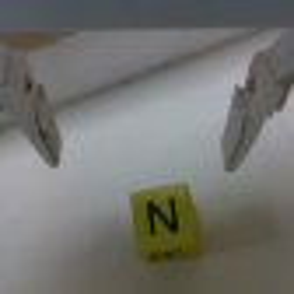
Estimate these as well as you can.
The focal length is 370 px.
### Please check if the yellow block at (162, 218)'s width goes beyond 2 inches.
No

